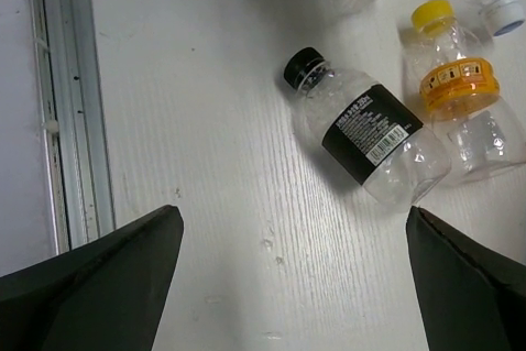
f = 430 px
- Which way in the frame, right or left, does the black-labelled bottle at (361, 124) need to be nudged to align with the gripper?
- Left.
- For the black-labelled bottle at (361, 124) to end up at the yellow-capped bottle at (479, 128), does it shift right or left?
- Right.
